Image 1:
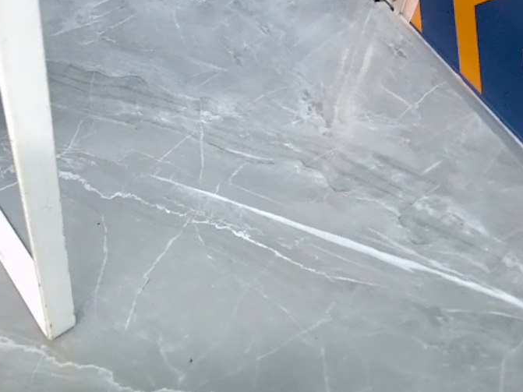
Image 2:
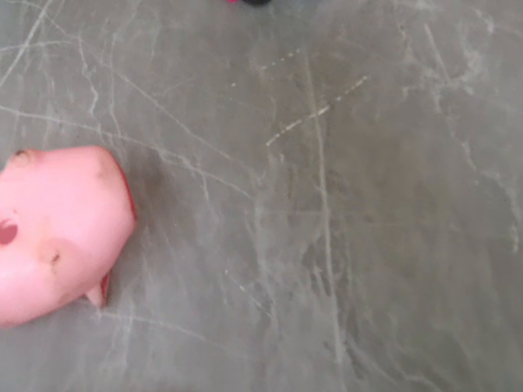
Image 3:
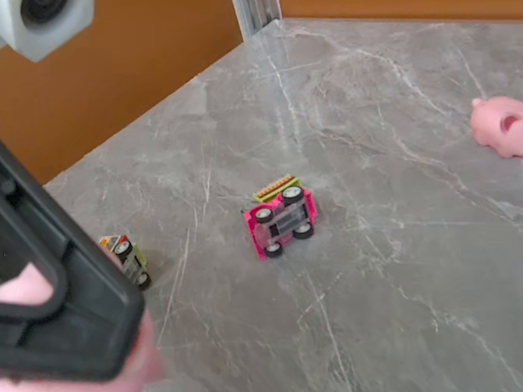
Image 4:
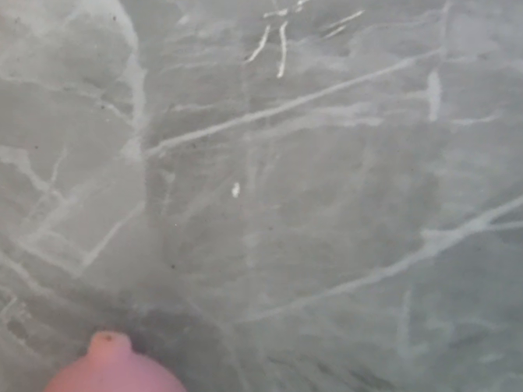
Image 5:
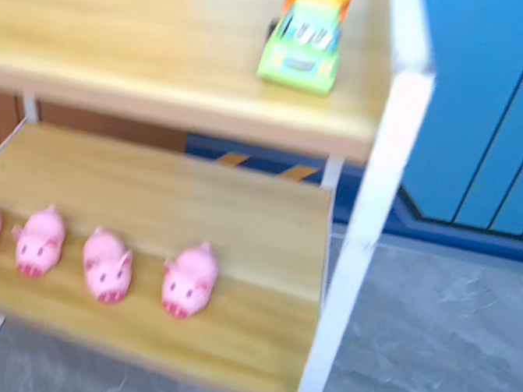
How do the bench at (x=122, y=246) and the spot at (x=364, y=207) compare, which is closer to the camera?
the spot at (x=364, y=207)
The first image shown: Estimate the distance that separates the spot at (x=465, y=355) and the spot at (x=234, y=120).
14.9 centimetres
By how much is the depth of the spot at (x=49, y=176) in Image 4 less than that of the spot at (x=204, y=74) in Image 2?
5.0 centimetres
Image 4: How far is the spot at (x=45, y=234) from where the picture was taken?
10.6 centimetres
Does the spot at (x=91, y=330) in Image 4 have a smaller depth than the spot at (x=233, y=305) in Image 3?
yes
